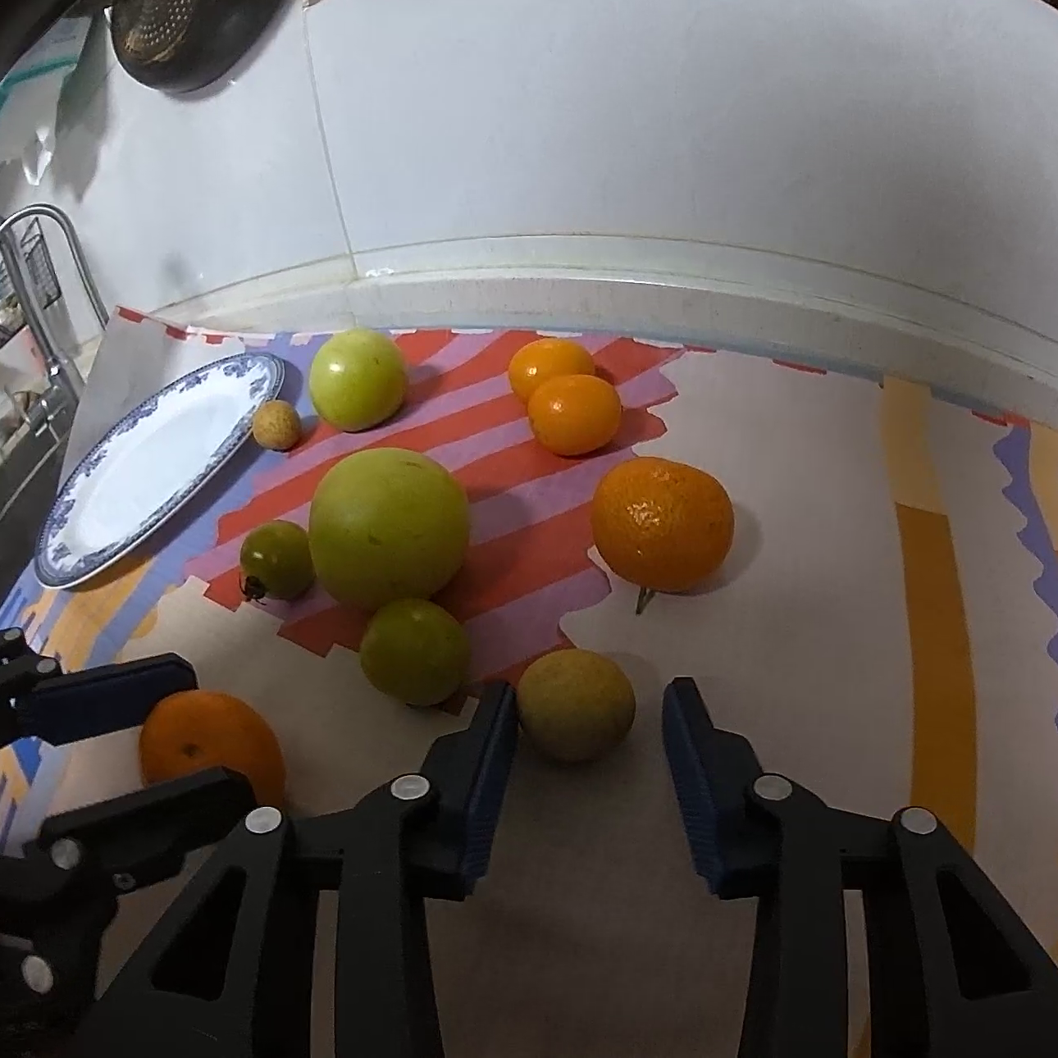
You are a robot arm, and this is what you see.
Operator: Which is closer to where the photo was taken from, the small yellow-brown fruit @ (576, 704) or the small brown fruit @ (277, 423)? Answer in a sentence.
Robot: Comparing the small yellow-brown fruit @ (576, 704) and the small brown fruit @ (277, 423), the smaller distance from the camera belongs to the small yellow-brown fruit.
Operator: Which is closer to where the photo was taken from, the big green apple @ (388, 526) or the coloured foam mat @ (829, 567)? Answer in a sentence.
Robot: Comparing the big green apple @ (388, 526) and the coloured foam mat @ (829, 567), the smaller distance from the camera belongs to the big green apple.
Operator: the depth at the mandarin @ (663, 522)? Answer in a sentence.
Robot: From the viewpoint of this photo, the mandarin @ (663, 522) is 12.9 centimetres away.
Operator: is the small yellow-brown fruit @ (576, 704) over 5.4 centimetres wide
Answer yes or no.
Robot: no
